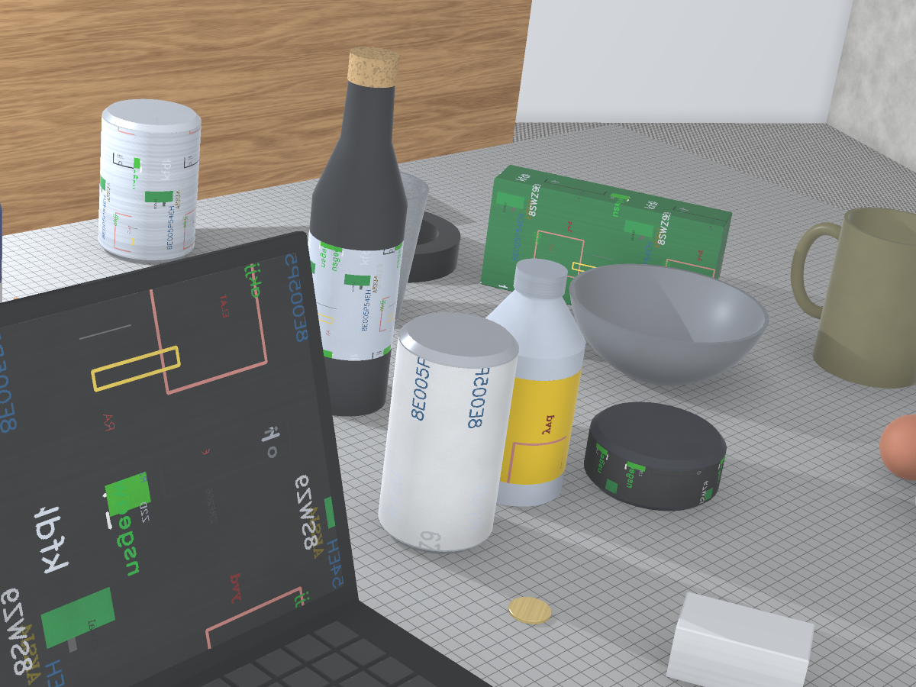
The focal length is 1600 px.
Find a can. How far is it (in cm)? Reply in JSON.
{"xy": [149, 180], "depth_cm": 119.7}
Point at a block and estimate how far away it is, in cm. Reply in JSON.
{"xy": [738, 646], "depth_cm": 79.4}
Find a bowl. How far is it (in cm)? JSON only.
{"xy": [666, 316], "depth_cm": 120.5}
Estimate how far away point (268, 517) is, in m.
0.777
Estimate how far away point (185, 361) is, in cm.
73.6
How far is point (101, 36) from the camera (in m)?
1.423
